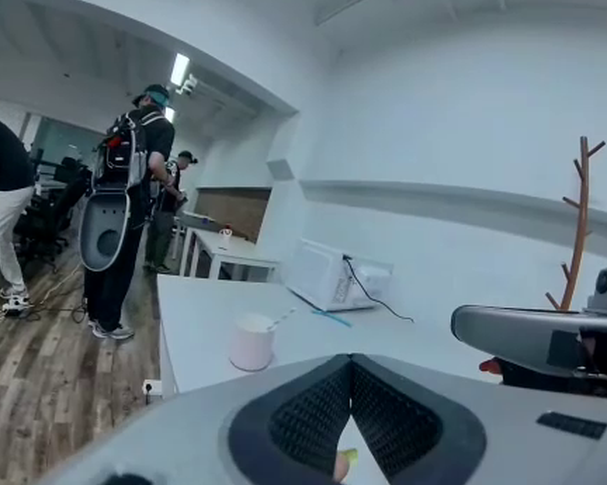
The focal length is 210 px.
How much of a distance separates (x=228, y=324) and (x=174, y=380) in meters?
0.24

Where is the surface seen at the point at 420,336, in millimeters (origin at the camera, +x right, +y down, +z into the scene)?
(479, 399, 748)

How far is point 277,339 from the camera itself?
53.3 centimetres

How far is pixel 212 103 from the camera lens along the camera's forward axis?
3691 mm

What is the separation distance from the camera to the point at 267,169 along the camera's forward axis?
2.65m

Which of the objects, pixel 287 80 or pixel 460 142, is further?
pixel 287 80

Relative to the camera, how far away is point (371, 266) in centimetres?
88.5

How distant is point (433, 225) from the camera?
1.06m

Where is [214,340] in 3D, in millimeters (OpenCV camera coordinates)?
(-207, 217, 449)

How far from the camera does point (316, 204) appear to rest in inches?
73.90

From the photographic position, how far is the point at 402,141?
119.5cm

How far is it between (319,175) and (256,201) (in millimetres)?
1469

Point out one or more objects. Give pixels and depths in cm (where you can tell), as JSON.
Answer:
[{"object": "cup", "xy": [255, 343], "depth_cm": 37.8}, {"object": "straw", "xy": [281, 318]}]

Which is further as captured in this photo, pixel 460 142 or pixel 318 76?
pixel 318 76

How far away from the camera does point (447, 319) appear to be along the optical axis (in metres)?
0.90

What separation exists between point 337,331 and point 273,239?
1449 mm

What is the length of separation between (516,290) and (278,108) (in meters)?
2.36

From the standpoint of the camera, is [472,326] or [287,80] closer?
[472,326]
